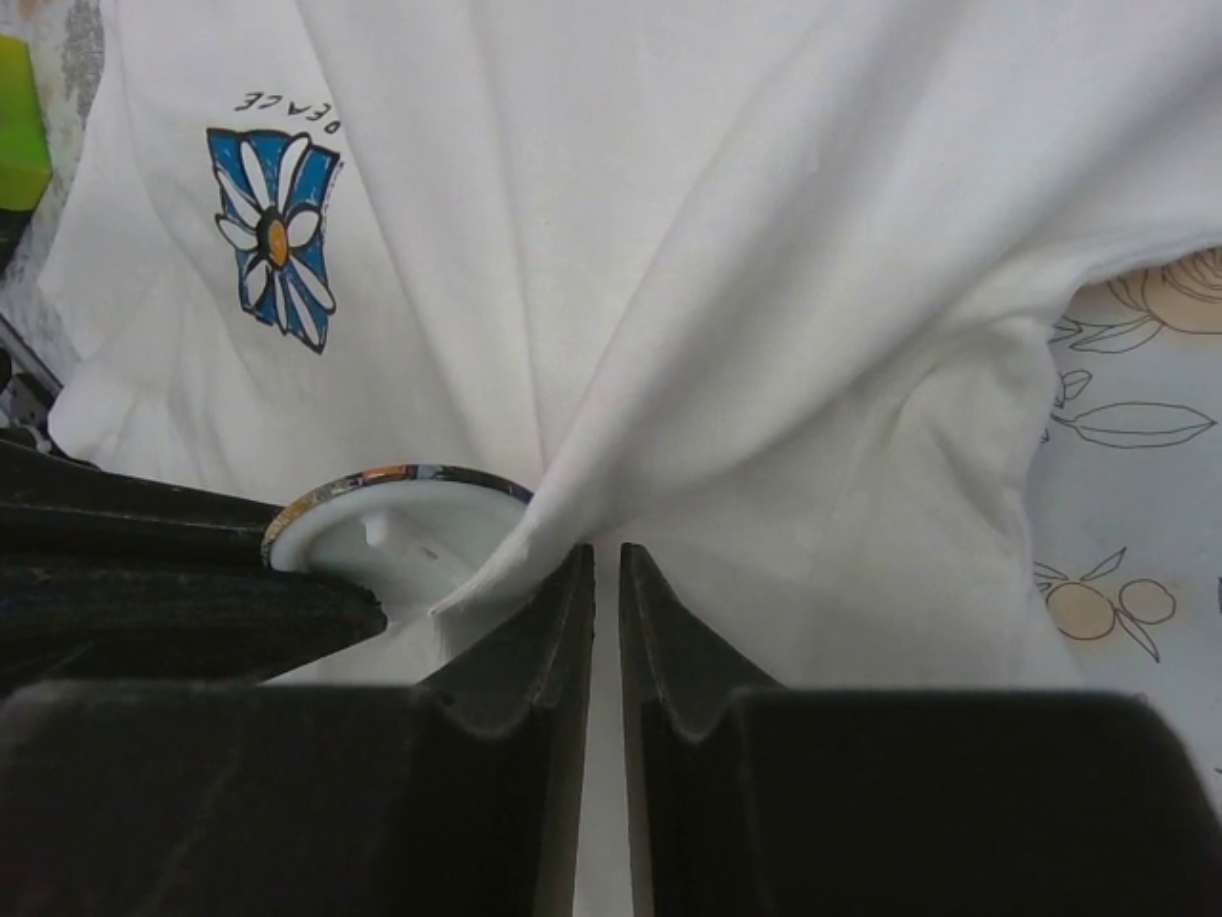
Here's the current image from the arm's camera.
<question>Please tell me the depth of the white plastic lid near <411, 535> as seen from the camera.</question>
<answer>Around 11.3 centimetres.</answer>
